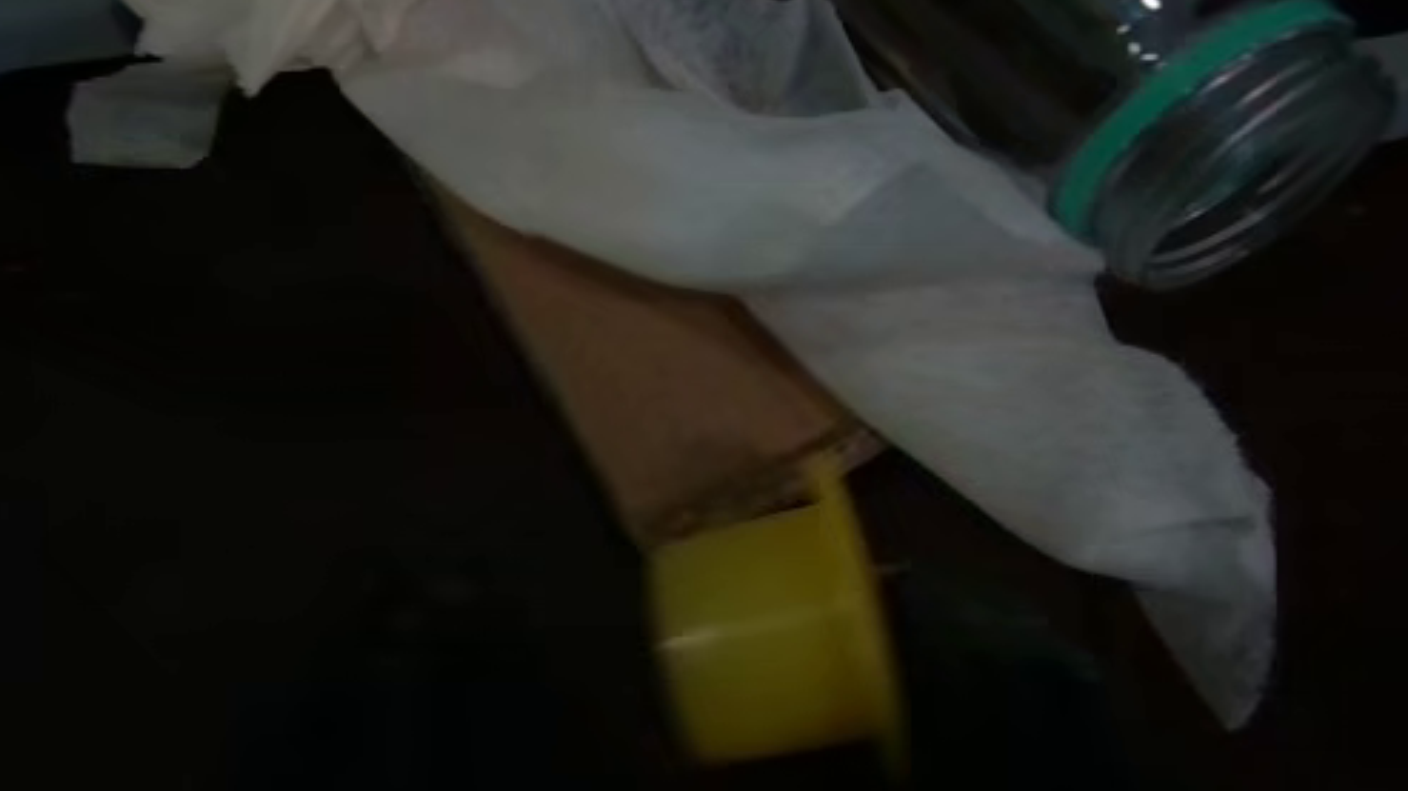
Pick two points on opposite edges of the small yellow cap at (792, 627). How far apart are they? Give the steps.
Actual size ≈ 1.8 cm
Edges: (659, 657), (879, 608)
Size in pixels = sqrt((879 - 659)^2 + (657 - 608)^2) = 225 px
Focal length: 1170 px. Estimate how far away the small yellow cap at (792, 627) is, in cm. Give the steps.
Depth = focal length * actual size / size in pixels = 1170 * 1.8 / 225 = 9.4 cm
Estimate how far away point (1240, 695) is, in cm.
10.3
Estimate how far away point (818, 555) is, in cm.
9.3
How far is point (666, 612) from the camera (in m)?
0.097
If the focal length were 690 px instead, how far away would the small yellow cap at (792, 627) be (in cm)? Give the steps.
Depth = focal length * actual size / size in pixels = 690 * 1.8 / 225 = 5.5 cm
